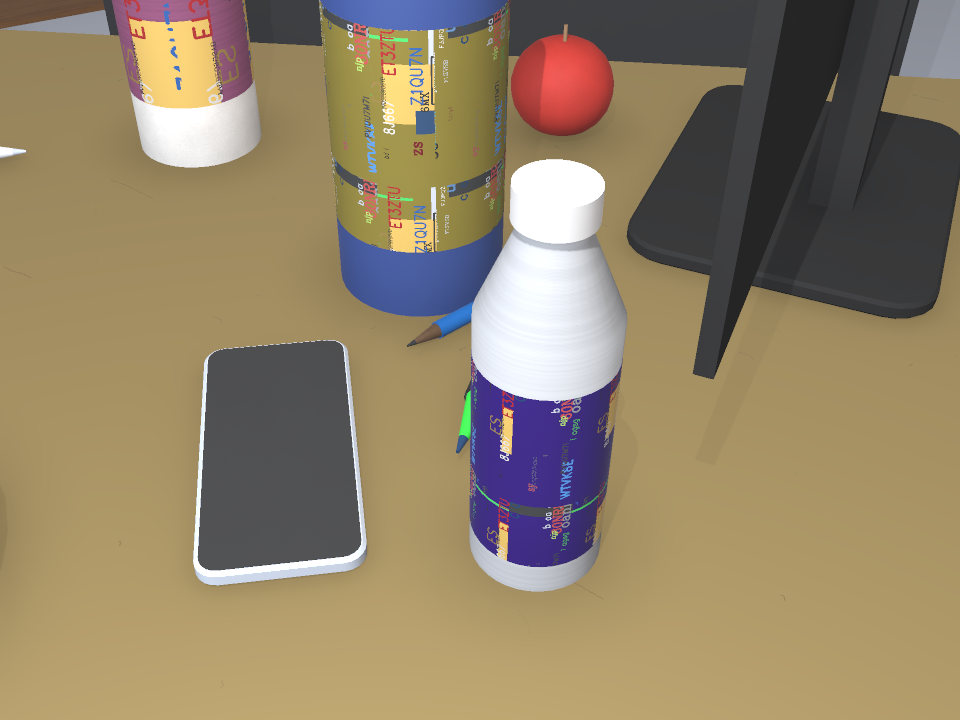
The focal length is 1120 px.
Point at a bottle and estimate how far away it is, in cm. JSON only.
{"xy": [545, 384], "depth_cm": 37.4}
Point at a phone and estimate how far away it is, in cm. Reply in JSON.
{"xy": [278, 465], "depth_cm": 48.4}
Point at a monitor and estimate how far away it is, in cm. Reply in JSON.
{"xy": [824, 215], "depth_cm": 64.1}
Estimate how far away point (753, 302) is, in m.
0.593
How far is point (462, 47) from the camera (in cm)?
49.2
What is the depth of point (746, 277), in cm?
43.1
